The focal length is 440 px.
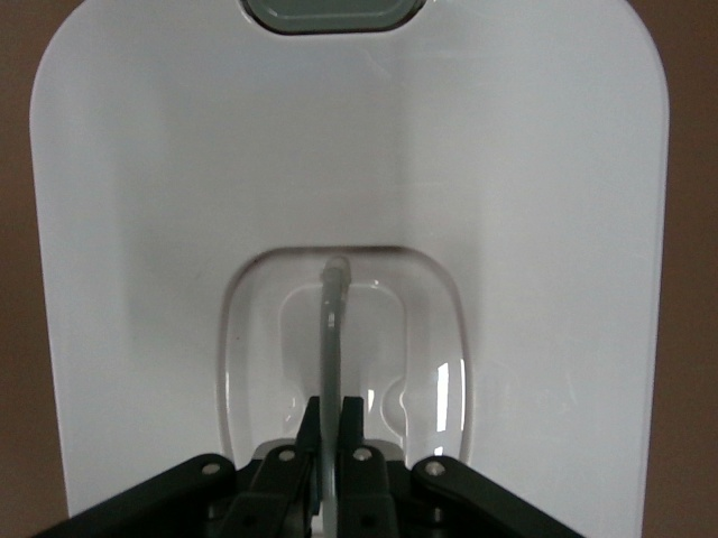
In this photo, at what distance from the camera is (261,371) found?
0.179 m

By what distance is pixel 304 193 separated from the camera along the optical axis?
0.166 meters

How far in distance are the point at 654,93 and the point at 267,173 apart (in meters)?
0.142

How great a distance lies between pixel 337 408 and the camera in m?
0.147

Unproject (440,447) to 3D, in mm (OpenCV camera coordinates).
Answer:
(32, 71, 177)

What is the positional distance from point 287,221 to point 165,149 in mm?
54

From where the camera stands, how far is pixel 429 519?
0.107m

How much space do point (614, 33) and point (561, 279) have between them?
0.289 feet

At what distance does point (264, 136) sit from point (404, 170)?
0.178 ft

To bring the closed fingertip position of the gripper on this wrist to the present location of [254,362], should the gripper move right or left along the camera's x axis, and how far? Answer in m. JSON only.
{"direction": "left", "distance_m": 0.034}

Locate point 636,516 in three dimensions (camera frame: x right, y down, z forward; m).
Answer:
(0.113, 0.100, 0.178)

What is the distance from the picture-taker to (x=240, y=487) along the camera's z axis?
0.111 m

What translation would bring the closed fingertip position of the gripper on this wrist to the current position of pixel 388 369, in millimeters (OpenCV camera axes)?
(21, -24, 10)

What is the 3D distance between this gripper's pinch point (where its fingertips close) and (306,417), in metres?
0.026

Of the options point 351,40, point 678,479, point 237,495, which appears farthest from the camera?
point 678,479

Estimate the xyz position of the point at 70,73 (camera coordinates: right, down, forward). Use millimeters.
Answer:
(-110, -76, 162)

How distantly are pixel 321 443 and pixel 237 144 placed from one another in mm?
112

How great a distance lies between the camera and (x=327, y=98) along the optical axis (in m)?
0.159

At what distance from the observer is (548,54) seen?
152mm

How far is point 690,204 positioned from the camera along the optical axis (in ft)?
0.521

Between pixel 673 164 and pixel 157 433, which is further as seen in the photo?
pixel 157 433

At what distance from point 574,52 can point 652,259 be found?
8.1 centimetres

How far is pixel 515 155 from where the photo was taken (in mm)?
158

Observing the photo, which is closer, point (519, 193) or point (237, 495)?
point (237, 495)

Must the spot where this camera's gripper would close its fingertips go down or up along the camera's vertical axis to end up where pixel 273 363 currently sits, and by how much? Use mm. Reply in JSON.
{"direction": "up", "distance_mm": 25}

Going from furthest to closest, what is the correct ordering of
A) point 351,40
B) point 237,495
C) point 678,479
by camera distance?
point 678,479 → point 351,40 → point 237,495

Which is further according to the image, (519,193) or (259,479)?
(519,193)
